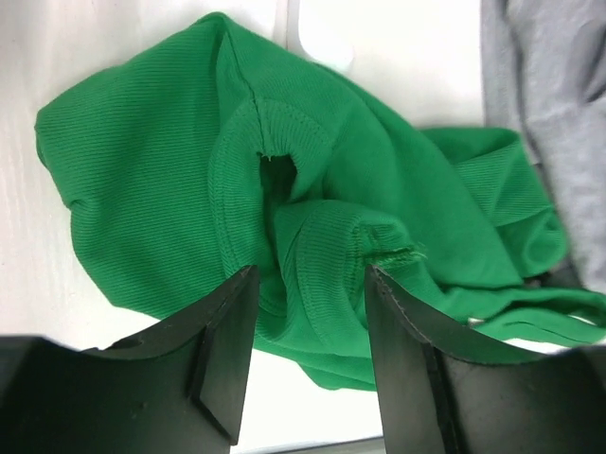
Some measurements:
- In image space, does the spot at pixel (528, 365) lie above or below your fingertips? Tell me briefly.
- The spot at pixel (528, 365) appears below the fingertips in the 2D image.
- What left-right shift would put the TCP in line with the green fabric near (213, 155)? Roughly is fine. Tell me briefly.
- Something like 4 cm to the left.
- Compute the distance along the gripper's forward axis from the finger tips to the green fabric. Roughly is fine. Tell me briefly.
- Around 5 cm forward.
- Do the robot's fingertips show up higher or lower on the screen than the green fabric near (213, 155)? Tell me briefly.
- The robot's fingertips are lower in the image.
